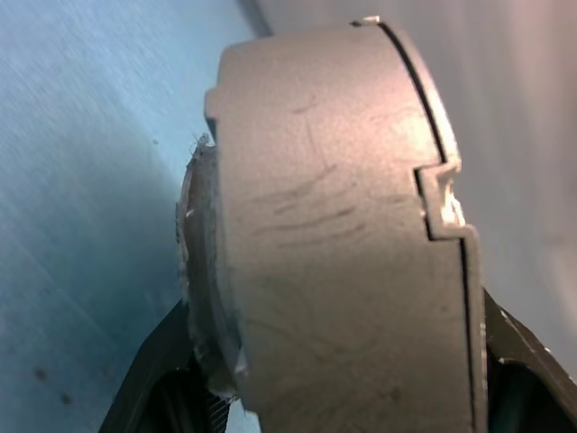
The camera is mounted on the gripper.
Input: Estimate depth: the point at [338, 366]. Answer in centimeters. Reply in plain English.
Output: Along the camera's viewing axis, the point at [338, 366] is 5.7 centimeters out.
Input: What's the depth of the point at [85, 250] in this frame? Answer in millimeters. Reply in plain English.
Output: Along the camera's viewing axis, the point at [85, 250] is 101 millimeters out.
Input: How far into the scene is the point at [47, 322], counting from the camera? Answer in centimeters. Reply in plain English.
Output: The range from the camera to the point at [47, 322] is 8.6 centimeters.
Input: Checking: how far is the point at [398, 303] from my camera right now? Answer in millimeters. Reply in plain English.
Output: Along the camera's viewing axis, the point at [398, 303] is 56 millimeters out.
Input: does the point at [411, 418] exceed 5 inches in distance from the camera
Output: no
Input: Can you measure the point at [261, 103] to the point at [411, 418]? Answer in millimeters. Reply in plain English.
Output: The distance separating the point at [261, 103] and the point at [411, 418] is roughly 59 millimeters.
